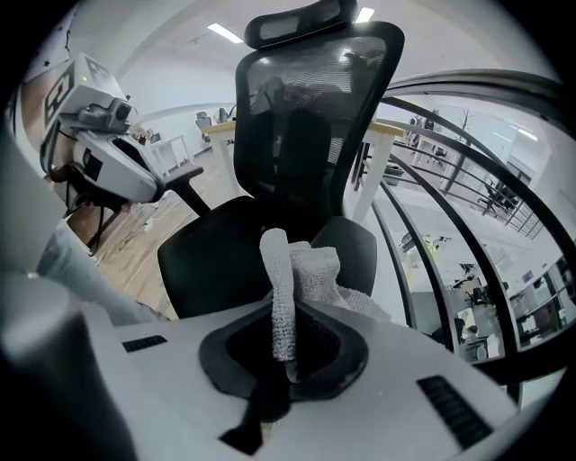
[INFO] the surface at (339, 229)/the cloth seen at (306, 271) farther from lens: the surface at (339, 229)
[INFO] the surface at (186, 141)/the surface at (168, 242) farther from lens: the surface at (186, 141)
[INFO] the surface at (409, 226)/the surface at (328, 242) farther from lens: the surface at (409, 226)
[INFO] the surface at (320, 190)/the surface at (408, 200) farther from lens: the surface at (408, 200)
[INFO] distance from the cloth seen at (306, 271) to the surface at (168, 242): 53 centimetres
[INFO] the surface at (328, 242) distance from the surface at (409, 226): 55 centimetres
